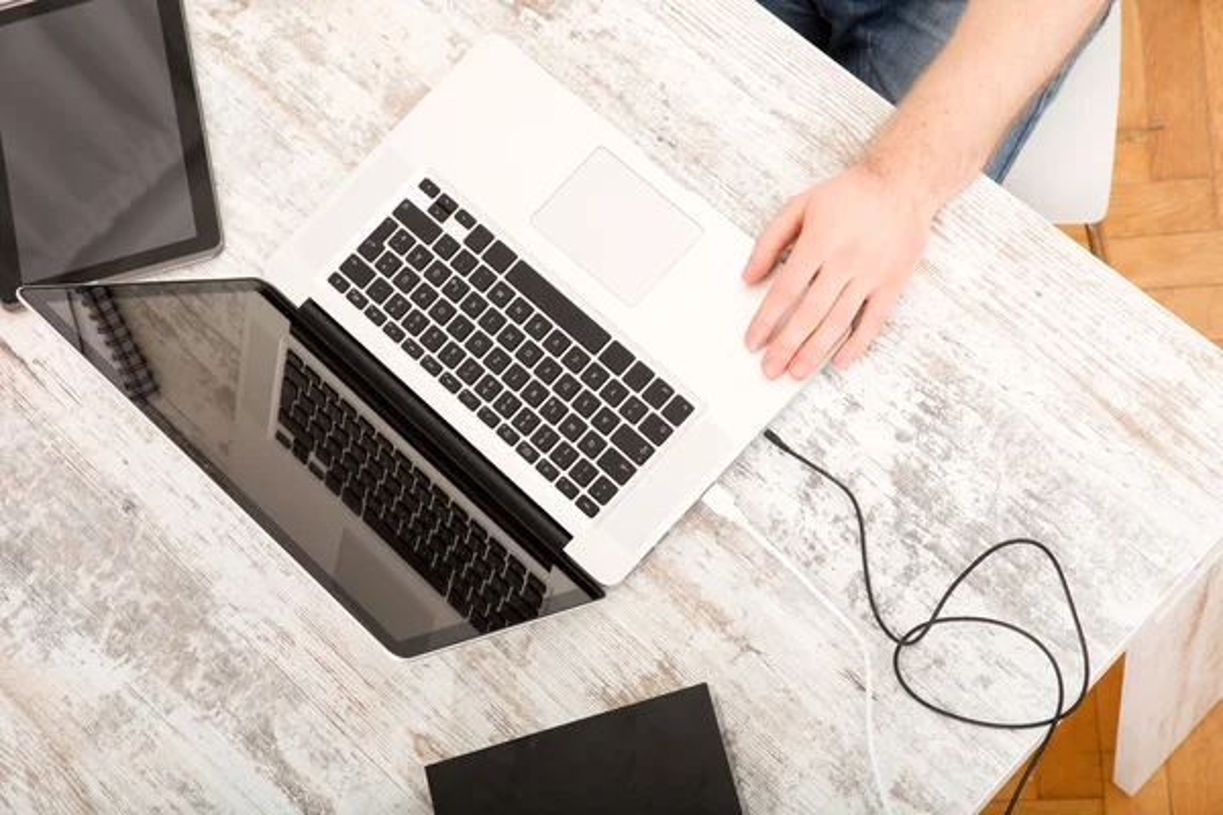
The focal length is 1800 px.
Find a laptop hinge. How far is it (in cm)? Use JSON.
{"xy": [439, 443], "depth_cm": 131.0}
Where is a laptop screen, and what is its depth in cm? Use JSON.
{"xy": [312, 457], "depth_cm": 131.0}
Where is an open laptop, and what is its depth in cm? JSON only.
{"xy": [461, 361], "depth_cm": 131.3}
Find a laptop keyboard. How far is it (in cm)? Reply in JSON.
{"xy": [512, 351], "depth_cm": 131.0}
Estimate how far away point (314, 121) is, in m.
1.390
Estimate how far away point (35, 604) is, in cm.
133.6
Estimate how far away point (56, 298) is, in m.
1.349
